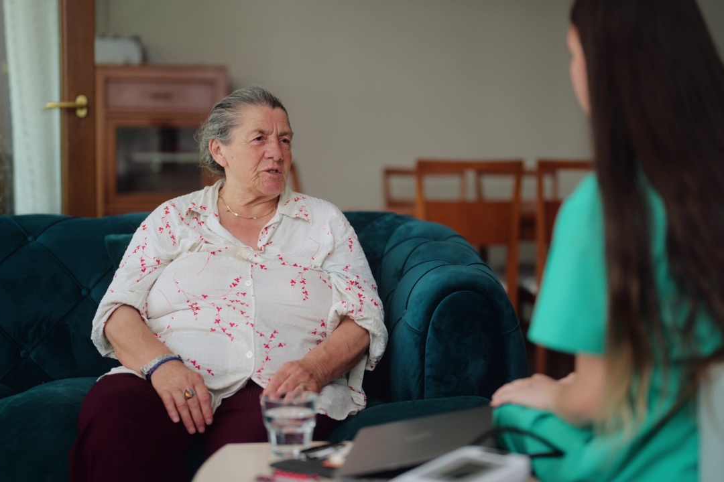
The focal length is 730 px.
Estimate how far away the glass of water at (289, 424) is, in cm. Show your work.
Opposite edges: (289, 393), (289, 458)
Real size: about 8.6 cm
Size in the image = 458 - 393 = 65 px
Distance = focal length * real size / size in the image = 730 * 8.6 / 65 = 96.6 cm
